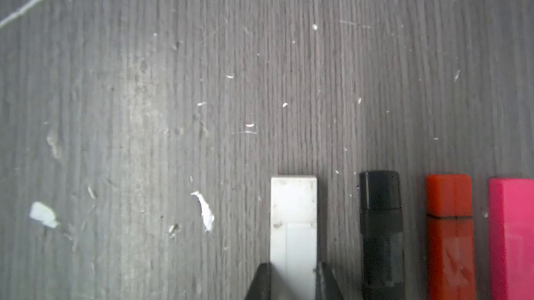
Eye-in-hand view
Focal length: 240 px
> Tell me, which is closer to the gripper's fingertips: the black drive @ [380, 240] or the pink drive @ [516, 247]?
The black drive
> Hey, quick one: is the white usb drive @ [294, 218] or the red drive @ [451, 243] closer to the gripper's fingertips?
The white usb drive
